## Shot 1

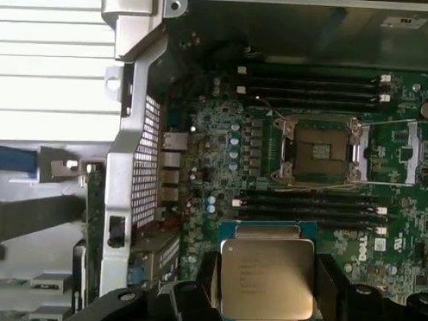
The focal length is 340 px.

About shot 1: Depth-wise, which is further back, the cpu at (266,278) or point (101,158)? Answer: Point (101,158)
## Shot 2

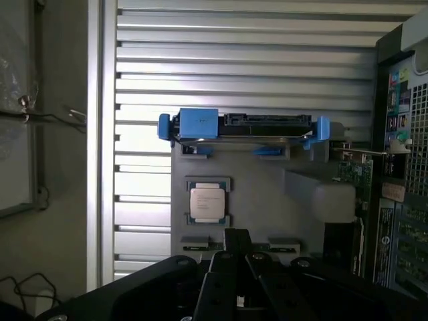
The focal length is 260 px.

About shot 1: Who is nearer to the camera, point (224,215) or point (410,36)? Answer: Point (410,36)
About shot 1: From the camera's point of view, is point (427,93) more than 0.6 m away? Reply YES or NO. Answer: NO
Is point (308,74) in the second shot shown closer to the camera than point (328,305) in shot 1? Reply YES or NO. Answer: NO
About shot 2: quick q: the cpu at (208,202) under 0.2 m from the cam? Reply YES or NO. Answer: NO
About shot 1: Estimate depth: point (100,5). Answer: 0.402 m
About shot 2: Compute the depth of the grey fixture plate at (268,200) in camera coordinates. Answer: 0.333 m
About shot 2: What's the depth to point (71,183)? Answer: 1.159 m
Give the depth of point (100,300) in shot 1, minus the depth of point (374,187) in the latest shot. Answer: -0.226 m
